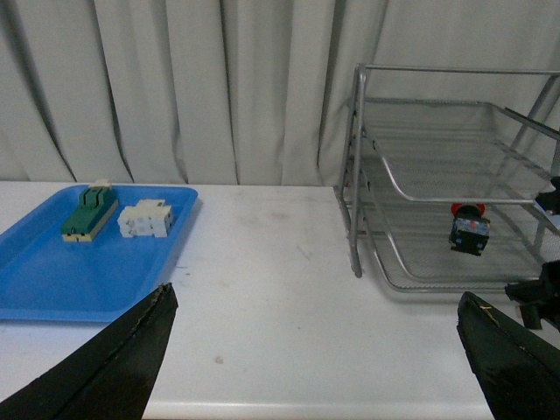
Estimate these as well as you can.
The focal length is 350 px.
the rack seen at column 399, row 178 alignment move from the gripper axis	4.9 inches to the right; 3.5 inches down
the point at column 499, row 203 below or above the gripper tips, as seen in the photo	above
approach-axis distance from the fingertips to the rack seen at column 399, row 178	10.9 inches
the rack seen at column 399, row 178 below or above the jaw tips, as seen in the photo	above
